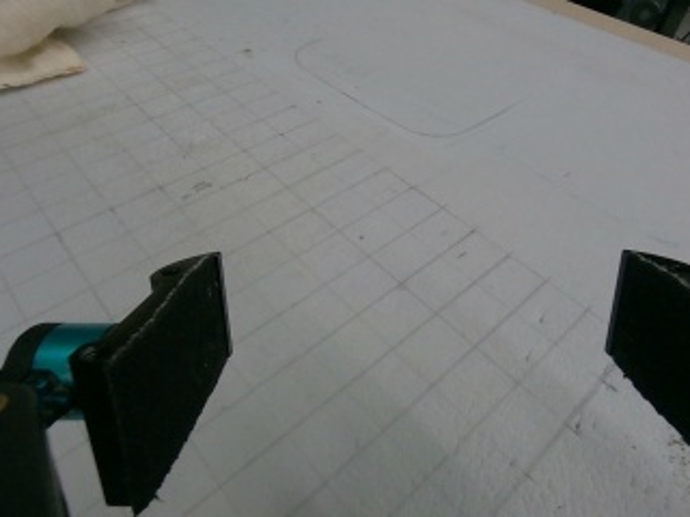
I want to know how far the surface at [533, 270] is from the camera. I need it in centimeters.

~19.5 cm.

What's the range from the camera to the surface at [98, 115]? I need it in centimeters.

~27.0 cm.

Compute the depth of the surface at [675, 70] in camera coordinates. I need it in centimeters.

~31.9 cm.

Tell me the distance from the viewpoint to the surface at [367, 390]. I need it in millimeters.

~158 mm.

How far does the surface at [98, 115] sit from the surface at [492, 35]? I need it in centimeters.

~28.0 cm.

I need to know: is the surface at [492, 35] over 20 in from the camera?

No.

